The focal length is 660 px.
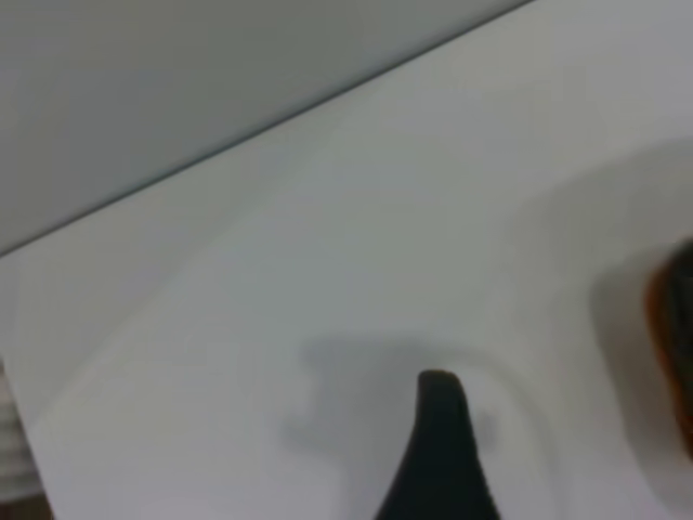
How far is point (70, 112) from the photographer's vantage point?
1.624 feet

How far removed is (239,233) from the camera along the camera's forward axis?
1.958 ft

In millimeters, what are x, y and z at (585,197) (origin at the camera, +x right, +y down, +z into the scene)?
(197, -60, 567)

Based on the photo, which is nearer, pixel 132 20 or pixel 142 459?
pixel 132 20

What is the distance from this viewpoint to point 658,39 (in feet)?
1.905

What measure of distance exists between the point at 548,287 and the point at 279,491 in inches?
11.14

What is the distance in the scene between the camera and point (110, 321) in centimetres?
59.8

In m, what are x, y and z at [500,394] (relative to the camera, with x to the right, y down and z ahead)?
(0.122, 0.105, 0.551)

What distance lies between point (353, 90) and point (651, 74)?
0.847 feet

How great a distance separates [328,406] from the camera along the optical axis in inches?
22.25

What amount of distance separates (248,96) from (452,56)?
18.6 centimetres

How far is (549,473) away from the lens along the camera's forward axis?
1.764ft

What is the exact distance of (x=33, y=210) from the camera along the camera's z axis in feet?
1.945

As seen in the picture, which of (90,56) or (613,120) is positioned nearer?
(90,56)

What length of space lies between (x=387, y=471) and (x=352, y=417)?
0.171 feet

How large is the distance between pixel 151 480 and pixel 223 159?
0.950ft

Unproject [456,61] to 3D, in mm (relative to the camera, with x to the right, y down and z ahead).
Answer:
(92, -186, 599)

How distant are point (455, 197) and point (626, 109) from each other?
16.3 centimetres

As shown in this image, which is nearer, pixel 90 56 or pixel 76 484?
pixel 90 56

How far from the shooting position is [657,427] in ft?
1.750

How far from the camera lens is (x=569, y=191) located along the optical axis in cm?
56.9
